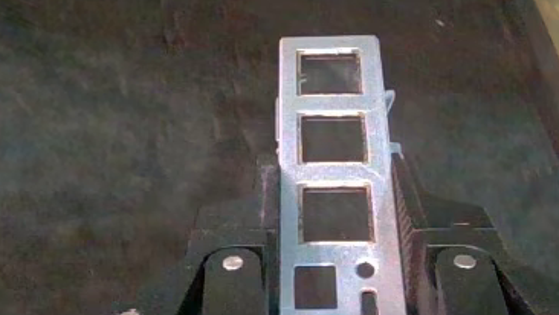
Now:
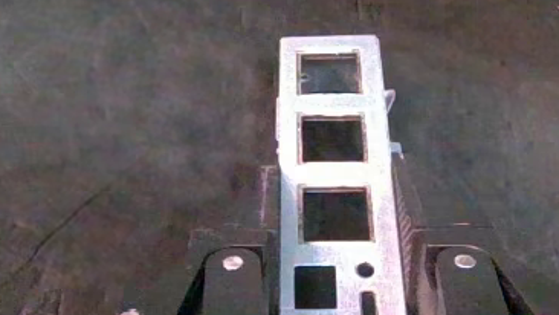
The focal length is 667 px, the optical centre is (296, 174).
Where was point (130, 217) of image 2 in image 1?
[25, 293]
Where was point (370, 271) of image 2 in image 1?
moved
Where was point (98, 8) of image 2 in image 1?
out of view
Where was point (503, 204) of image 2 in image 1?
hidden
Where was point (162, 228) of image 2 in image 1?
[57, 298]
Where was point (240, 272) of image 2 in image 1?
on the gripper
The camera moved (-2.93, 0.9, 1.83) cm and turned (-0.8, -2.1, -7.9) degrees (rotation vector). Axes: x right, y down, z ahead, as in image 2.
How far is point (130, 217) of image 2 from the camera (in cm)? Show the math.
Match in image 1: (25, 293)
Lens distortion: small
With the camera's turn undone = (25, 293) rotated by (0.8, 2.1, 7.9) degrees = (41, 246)
Parallax in x = 41 - 130 = -89 px
Pixels from centre = 41 - 296 = -255 px
Depth = (focal length * move right - pixels from centre * move ahead) / parallax = (667 * (-2.93) - (-255) * 1.83) / (-89) = (-1954.31 - (-466.65)) / (-89) = -1487.66 / (-89) = 16.7 cm
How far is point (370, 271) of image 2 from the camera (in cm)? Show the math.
Match in image 1: it moved, so can't triangulate
Estimated depth: about 14.9 cm
